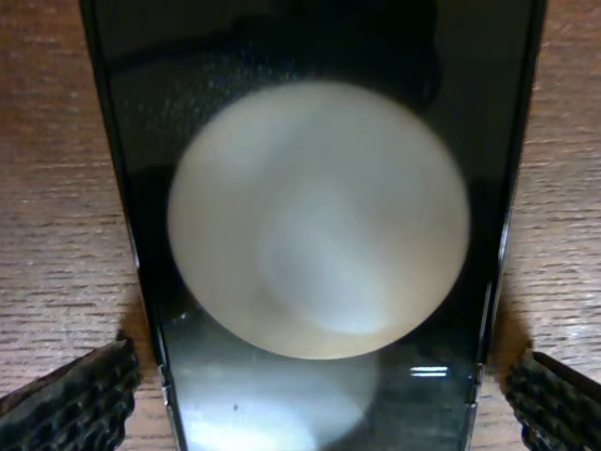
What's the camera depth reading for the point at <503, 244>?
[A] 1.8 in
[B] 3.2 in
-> B
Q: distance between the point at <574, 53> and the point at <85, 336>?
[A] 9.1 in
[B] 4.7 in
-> B
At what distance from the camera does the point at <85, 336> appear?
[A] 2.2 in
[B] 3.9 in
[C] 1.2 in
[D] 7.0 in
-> B
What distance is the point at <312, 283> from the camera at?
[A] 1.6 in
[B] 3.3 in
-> B
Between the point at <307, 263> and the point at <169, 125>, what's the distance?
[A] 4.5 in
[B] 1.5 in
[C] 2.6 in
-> B
